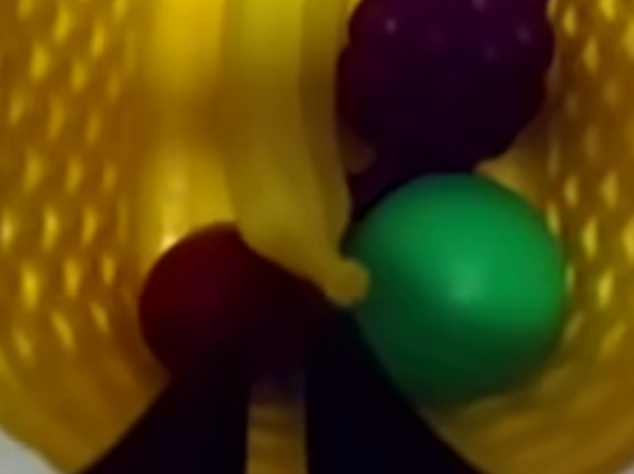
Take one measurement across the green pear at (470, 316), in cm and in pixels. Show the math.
Real size ≈ 6.3 cm
Opposite edges: (425, 179), (496, 392)
Size in the image = √((496 - 425)² + (392 - 179)²) = 225 px
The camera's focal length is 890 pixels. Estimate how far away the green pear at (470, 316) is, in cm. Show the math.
Distance from the camera = focal length · real size / size in the image = 890 · 6.3 / 225 = 24.9 cm
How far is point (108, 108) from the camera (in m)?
0.27
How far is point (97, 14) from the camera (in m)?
0.27
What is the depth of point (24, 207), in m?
0.22
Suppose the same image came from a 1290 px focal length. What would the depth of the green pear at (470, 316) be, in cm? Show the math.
Distance from the camera = focal length · real size / size in the image = 1290 · 6.3 / 225 = 36.1 cm
